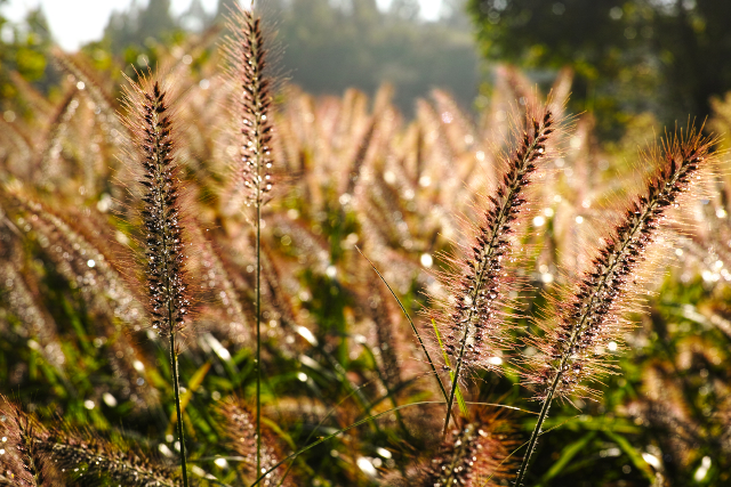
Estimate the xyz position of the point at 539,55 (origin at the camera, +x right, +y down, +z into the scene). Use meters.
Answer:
(6.18, -6.69, 16.75)

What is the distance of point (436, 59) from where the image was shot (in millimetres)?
62156

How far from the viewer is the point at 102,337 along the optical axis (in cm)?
231

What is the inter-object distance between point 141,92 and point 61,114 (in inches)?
91.1

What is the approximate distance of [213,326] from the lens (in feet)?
8.02

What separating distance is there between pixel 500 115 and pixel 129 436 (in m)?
3.28

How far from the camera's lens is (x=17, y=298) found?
2.11 metres

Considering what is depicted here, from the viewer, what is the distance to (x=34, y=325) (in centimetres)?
212

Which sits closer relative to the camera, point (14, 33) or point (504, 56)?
point (14, 33)

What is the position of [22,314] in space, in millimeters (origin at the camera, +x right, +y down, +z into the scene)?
(-1549, 320, 2131)

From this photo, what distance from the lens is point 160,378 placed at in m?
2.30

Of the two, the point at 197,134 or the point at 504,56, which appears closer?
the point at 197,134

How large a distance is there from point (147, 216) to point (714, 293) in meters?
3.23

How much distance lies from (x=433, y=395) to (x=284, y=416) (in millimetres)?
614

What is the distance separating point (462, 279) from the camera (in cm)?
106

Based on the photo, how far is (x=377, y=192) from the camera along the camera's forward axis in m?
2.99

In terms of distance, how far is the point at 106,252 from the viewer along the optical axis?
1.63 m

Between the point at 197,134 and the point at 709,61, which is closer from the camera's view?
the point at 197,134

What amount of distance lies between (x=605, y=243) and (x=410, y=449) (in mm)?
945

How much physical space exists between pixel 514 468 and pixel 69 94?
3.15 m

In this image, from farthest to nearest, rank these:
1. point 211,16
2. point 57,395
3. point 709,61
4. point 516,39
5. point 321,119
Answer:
point 211,16, point 516,39, point 709,61, point 321,119, point 57,395

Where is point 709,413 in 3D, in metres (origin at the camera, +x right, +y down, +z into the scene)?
(1.49, 0.73, 2.04)

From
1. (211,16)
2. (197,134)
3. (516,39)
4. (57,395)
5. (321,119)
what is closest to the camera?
(57,395)
